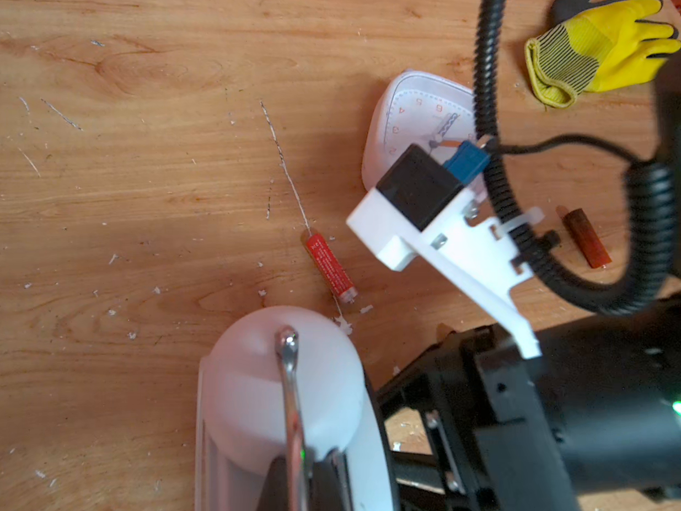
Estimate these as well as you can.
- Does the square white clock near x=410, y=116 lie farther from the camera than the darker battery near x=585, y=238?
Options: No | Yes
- No
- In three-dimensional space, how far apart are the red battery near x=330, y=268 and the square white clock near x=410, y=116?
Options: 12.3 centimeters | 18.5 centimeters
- 12.3 centimeters
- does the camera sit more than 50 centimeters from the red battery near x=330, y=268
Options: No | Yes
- No
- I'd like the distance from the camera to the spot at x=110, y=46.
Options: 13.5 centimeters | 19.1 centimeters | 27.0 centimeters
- 27.0 centimeters
